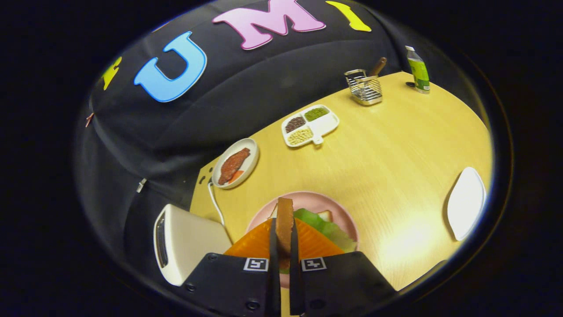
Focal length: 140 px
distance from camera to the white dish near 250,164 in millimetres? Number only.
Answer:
389
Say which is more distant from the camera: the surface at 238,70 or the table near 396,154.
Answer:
surface at 238,70
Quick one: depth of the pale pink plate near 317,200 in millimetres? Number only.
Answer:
241
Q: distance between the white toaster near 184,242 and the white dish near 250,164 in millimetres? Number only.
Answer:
282
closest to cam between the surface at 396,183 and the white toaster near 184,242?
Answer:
white toaster near 184,242
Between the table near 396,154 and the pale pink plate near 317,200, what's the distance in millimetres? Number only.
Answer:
183
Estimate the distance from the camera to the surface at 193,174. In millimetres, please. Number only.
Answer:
685
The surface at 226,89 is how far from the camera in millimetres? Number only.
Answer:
408
